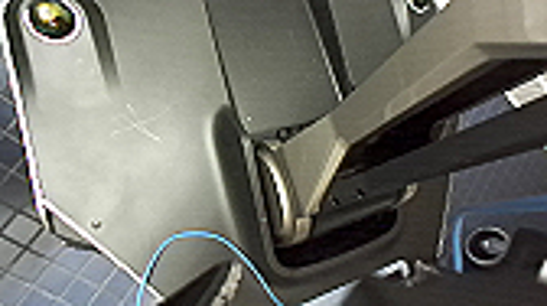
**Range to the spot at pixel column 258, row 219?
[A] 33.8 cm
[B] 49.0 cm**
[A]

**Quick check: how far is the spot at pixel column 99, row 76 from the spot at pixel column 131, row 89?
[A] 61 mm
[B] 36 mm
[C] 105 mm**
[B]

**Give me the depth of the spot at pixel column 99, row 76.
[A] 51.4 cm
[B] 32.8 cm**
[B]

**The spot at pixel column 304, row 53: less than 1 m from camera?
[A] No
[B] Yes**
[B]

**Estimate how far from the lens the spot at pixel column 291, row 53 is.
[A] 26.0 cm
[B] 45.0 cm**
[B]

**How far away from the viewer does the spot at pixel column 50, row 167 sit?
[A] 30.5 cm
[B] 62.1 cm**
[A]

